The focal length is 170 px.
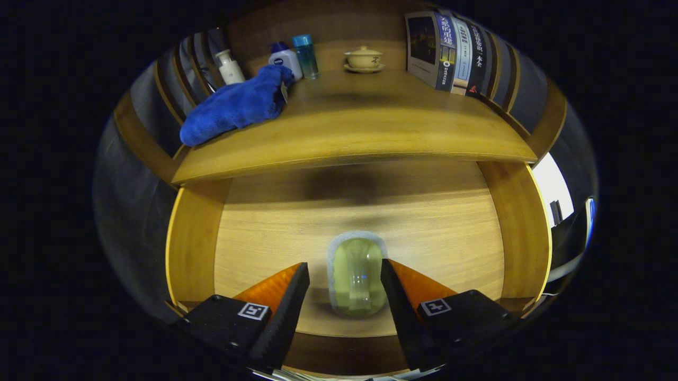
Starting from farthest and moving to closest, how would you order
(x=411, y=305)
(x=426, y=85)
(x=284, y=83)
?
(x=426, y=85) → (x=284, y=83) → (x=411, y=305)

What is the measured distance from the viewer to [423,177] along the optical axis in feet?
0.86

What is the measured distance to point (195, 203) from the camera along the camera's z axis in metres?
0.20

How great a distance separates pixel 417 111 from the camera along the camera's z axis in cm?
17.9

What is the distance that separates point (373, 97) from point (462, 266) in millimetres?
307

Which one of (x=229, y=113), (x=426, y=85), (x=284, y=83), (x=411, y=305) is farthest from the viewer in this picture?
(x=426, y=85)

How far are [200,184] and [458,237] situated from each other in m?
0.42

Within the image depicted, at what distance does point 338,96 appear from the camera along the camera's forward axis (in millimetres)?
216

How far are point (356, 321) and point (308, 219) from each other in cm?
18.0

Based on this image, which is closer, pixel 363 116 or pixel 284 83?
pixel 363 116

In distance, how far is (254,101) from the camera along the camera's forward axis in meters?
0.15

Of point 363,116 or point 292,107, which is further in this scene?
point 292,107

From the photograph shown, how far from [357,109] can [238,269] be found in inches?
12.48

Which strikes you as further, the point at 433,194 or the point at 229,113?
the point at 433,194

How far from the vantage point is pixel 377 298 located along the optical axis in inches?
6.55

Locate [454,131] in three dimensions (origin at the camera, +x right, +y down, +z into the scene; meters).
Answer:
(0.127, -0.087, 0.156)

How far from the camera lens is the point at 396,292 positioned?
9.1 cm

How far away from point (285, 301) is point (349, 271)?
0.12m

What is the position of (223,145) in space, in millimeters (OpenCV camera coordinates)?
(-169, -84, 189)

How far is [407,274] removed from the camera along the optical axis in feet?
0.36

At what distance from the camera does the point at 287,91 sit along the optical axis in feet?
0.84

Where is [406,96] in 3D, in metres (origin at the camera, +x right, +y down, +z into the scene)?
(0.093, -0.175, 0.204)

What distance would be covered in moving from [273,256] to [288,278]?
130mm
